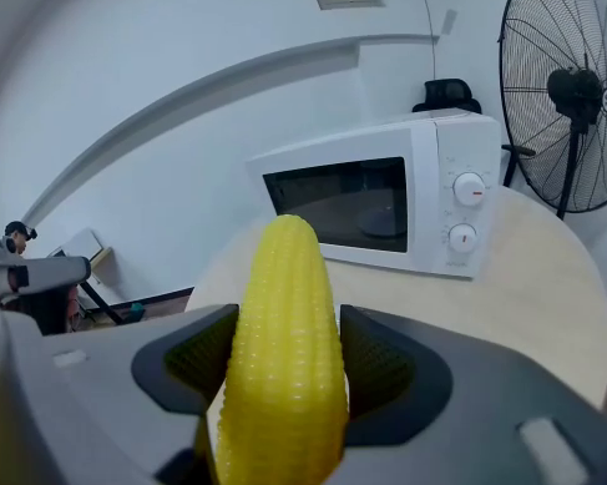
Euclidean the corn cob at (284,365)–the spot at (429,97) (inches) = 58.5
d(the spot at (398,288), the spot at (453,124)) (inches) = 10.5
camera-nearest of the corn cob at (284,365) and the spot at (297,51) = corn cob at (284,365)
